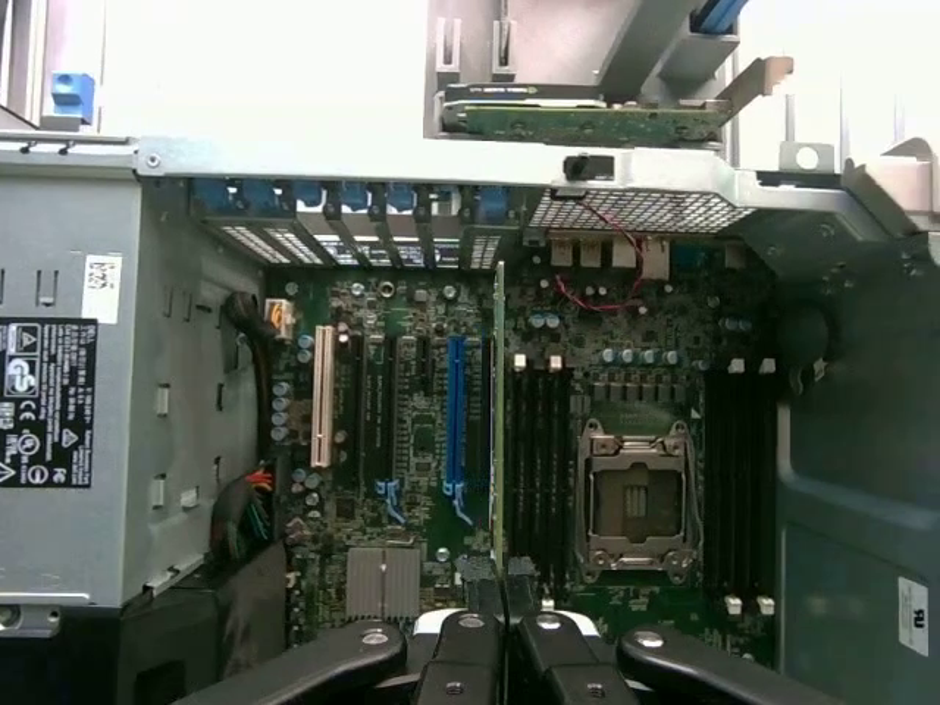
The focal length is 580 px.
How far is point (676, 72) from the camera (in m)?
0.389
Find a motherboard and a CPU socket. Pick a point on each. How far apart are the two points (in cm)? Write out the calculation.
Motherboard: at (622, 389), depth ≈ 36.1 cm
CPU socket: at (638, 503), depth ≈ 36.4 cm
Offset across the image ≈ 7.2 cm
Depth offset = 36.4 − 36.1 = 0.3 cm
Straight-line distance = √(offset across the image² + depth offset²) = √(7.2² + 0.3²) = 7.2 cm
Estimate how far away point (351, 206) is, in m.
0.254
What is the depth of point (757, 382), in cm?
36.9
